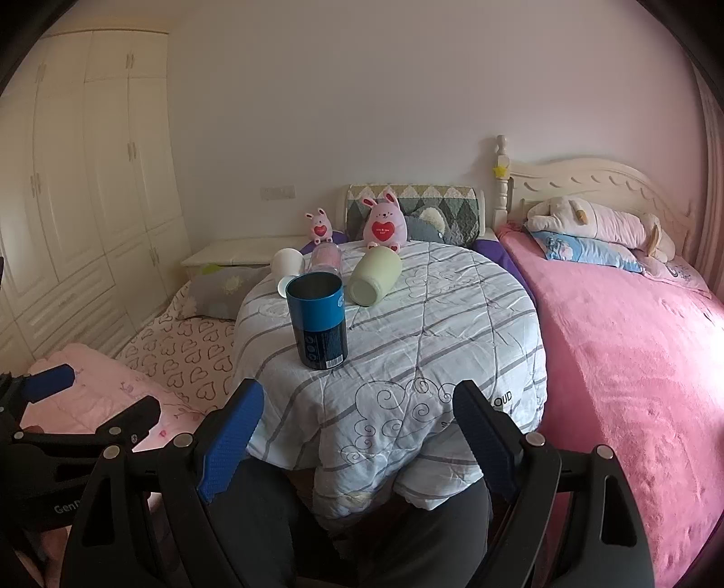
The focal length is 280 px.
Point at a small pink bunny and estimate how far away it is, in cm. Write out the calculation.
Position in the image: (385, 227)
Edges: (366, 221), (405, 220)
Span in the image = sqrt((405 - 366)^2 + (221 - 220)^2) = 39 px
True span: about 9.8 cm
Depth = focal length * true span / span in the image = 280 * 9.8 / 39 = 70.4 cm
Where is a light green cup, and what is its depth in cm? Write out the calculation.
Position in the image: (378, 270)
Edges: (356, 265), (391, 287)
Span in the image = sqrt((391 - 356)^2 + (287 - 265)^2) = 41 px
True span: about 6.9 cm
Depth = focal length * true span / span in the image = 280 * 6.9 / 41 = 47.1 cm
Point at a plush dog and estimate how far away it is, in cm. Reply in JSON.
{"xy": [564, 215], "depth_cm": 98.7}
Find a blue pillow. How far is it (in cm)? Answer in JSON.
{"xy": [564, 248], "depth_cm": 95.3}
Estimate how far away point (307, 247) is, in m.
1.205
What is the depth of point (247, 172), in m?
1.579
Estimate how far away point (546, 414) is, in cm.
55.6
